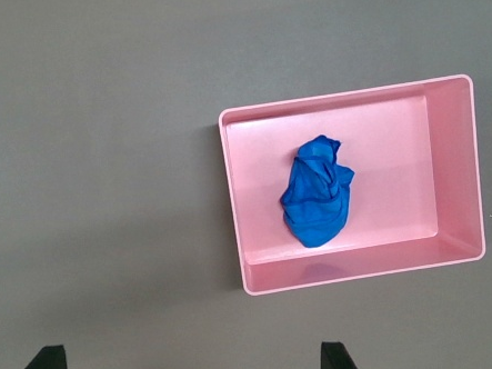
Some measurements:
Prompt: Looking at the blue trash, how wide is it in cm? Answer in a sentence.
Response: It measures about 9.1 centimeters.

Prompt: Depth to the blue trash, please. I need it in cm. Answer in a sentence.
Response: The depth is 61.7 centimeters.

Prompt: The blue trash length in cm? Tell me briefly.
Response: About 15.9 centimeters, I think.

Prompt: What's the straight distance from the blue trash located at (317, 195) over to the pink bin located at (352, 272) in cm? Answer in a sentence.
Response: I'd say 11.8 centimeters.

